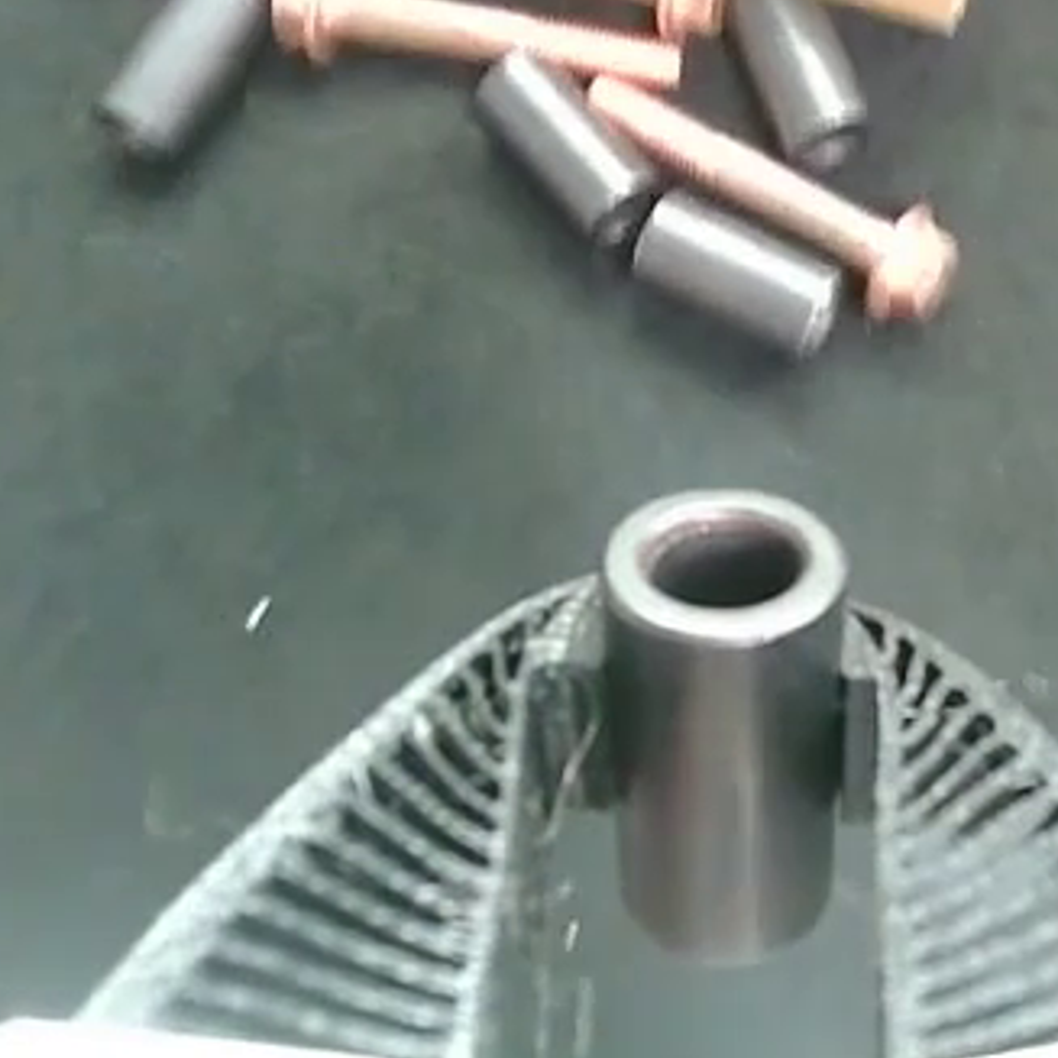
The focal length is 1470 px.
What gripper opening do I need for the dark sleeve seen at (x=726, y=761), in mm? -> The dark sleeve seen at (x=726, y=761): about 19 millimetres.
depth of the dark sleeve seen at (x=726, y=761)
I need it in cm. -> It's roughly 11.2 centimetres from the lens.
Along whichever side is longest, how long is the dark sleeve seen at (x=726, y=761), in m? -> It's 0.040 metres long.
